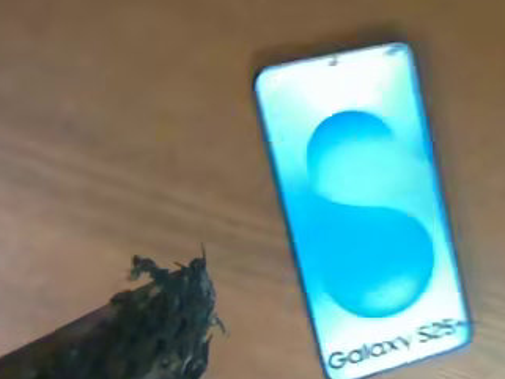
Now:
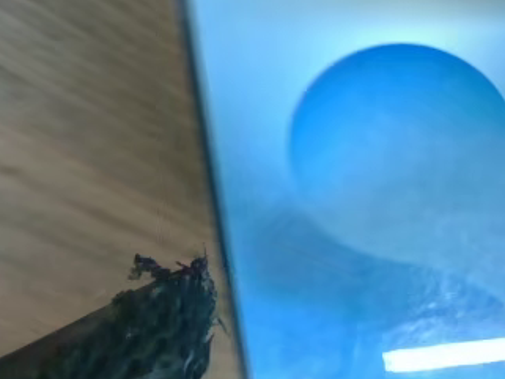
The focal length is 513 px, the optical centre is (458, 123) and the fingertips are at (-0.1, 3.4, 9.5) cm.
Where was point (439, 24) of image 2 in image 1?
[356, 102]
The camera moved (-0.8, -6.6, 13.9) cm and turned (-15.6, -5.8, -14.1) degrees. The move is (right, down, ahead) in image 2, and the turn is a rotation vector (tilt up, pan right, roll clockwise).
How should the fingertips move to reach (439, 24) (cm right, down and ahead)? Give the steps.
In image 1: (356, 102)
Lens distortion: small
With the camera's turn undone = (356, 102) rotated by (15.6, 5.8, 14.1) degrees = (431, -60)
Disparity in y = -60 − 24 = -84 px
Pixels from centre = -60 − 123 = -183 px
Depth = (focal length × move down − pixels from centre × move ahead) / disparity = (513 × (-6.6) − (-183) × 13.9) / (-84) = (-3385.8 − (-2543.7)) / (-84) = -842.1 / (-84) = 10.0 cm
Right of the camera = (x − centre x) × depth / focal length = (439 − 458) × 10.0 / 513 = -0.4 cm
Down from the camera = (y − centre y) × depth / focal length = (24 − 123) × 10.0 / 513 = -1.9 cm
From the fingertips = (right, down, depth) − fingertips = (-0.4, -1.9, 10.0) − (-0.1, 3.4, 9.5) = (-0.3, -5.3, 0.5) cm
Would closing now pinch that exact spot? no
